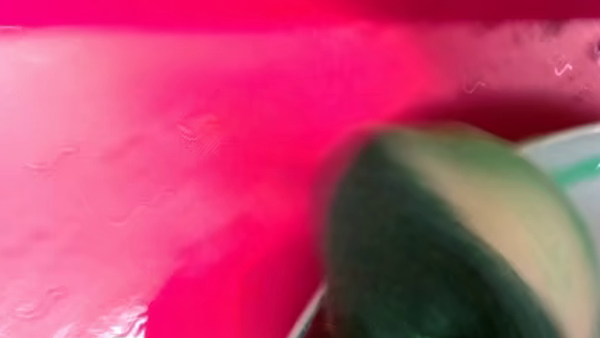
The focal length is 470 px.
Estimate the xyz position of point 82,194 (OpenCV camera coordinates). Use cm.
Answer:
(-4.6, 0.5, 10.8)

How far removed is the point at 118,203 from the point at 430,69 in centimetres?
7.7

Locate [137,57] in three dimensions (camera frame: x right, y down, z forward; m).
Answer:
(-0.032, -0.023, 0.101)

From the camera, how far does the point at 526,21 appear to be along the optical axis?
107 millimetres

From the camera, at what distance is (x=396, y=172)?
0.104m

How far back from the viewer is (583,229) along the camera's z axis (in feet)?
0.399

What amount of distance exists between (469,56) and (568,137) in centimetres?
3.5

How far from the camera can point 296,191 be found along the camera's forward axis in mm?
114

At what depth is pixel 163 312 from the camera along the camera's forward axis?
120mm

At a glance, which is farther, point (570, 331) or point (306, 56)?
point (570, 331)

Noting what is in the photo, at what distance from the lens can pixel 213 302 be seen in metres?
0.120

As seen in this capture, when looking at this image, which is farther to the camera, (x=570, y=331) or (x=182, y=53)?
(x=570, y=331)

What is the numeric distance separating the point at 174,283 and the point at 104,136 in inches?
1.50

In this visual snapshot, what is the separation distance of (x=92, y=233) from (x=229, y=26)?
0.181 ft

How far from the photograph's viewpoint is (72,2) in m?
0.091

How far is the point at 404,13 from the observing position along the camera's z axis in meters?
0.102

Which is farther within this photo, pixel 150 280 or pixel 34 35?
pixel 150 280
